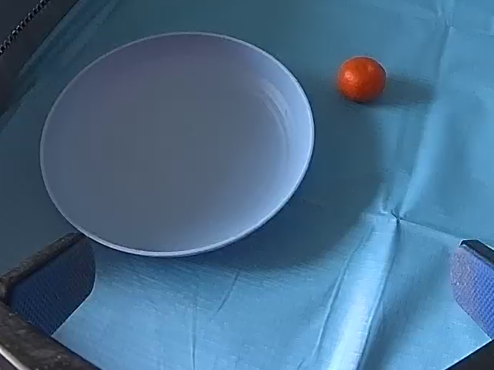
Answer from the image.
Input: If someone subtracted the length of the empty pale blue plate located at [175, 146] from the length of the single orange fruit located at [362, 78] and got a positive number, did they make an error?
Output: yes
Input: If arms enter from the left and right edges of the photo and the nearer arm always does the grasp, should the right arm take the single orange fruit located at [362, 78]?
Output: yes
